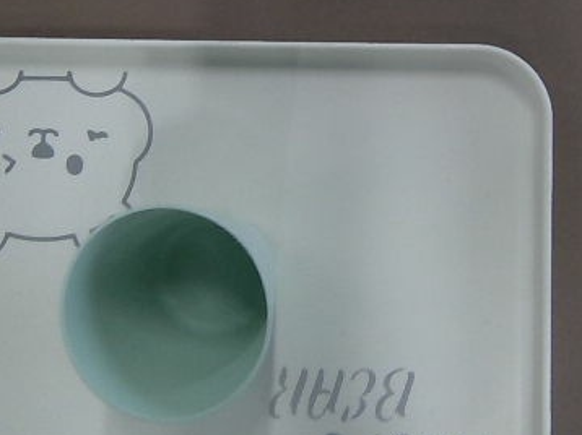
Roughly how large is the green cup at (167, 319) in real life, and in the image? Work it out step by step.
Physical size ≈ 8.6 cm
Opposite edges: (167, 208), (167, 421)
Size in the image = 421 - 208 = 213 px
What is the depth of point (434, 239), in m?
0.341
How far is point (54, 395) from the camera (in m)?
0.346
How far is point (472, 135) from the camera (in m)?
0.342
